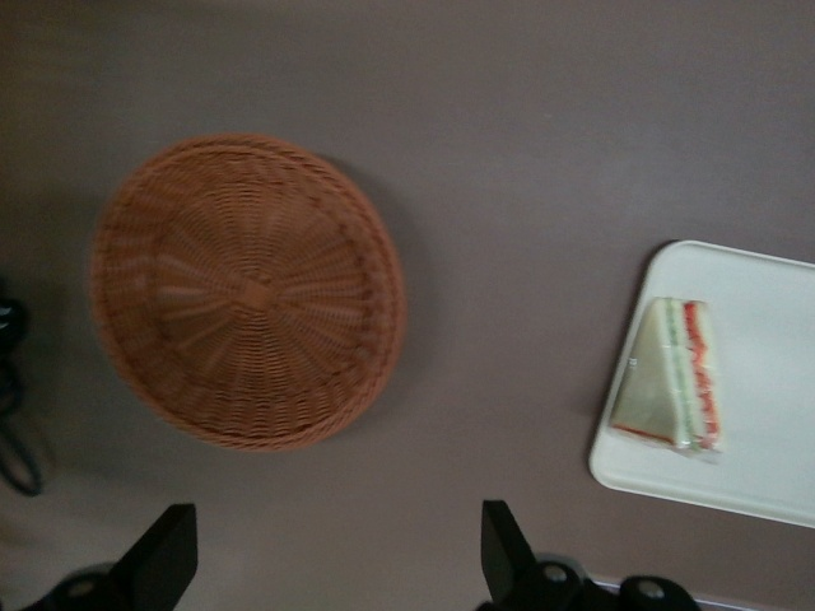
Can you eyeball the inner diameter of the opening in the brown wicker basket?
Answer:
10.8 in
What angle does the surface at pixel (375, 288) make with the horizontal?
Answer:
46°
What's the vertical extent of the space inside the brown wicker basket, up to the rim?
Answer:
1.6 in
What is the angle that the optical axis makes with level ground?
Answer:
78°
